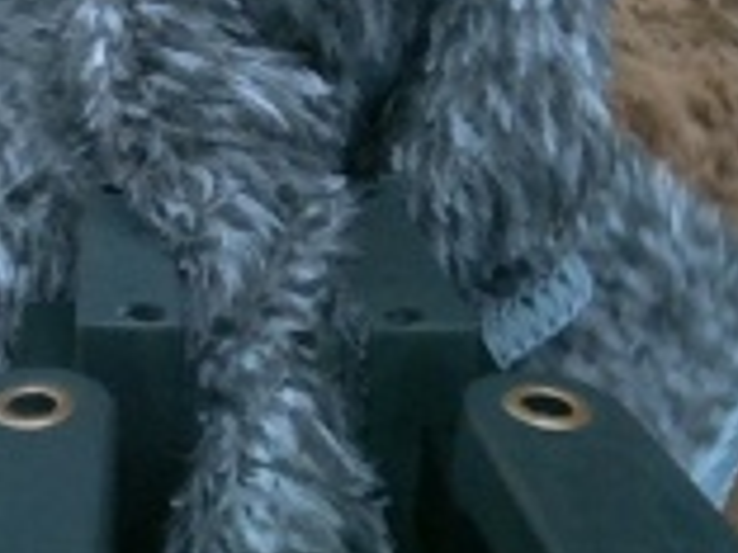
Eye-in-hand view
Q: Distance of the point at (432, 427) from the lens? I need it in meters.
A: 0.088 m from the camera.
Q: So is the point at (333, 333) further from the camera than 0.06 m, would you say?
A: Yep.
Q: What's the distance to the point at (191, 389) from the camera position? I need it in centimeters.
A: Depth: 8.8 cm.
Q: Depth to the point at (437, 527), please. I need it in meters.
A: That's 0.086 m.
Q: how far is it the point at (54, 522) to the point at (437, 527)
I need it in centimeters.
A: Roughly 3.5 cm.
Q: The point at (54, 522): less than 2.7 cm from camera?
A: Nope.
